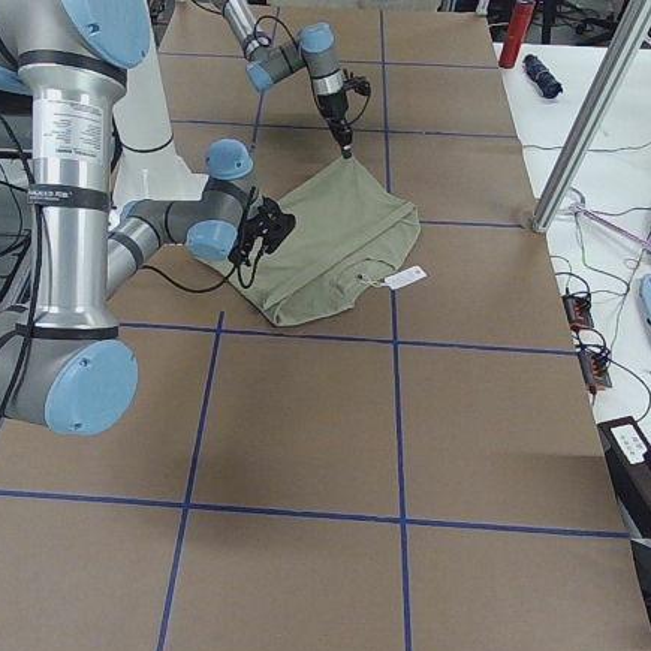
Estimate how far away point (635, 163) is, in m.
1.775
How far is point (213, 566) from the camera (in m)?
0.959
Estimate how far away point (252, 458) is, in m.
1.072
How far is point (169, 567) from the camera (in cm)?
95.8
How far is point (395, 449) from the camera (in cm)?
108.5
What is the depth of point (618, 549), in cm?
97.1
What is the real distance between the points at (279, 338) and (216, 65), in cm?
119.8
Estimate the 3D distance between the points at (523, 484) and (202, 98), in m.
1.496
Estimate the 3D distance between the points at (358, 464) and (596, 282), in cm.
89.3
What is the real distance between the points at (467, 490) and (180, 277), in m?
0.805
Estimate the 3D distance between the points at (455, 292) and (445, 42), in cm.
121.0
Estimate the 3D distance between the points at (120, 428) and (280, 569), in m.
0.424
